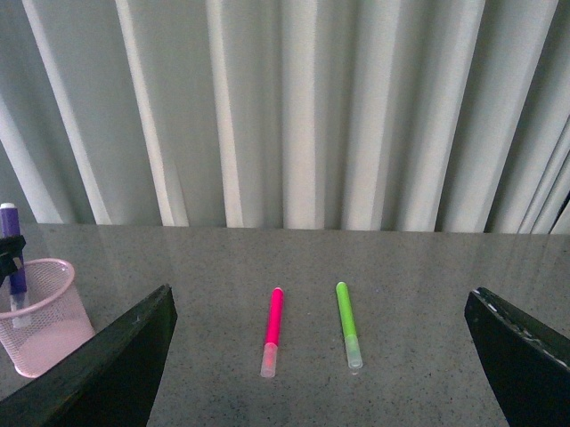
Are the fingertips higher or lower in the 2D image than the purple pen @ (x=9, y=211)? lower
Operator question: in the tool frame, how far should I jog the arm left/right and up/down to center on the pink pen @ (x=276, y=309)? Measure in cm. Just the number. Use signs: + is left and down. (2.0, 26.1)
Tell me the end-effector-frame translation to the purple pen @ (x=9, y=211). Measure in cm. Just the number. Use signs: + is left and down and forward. (27.6, 9.5, 22.0)
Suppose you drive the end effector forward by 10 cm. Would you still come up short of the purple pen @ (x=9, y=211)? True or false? true
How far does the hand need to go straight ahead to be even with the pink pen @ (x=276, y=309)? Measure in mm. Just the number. 261
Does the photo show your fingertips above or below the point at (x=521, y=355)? above
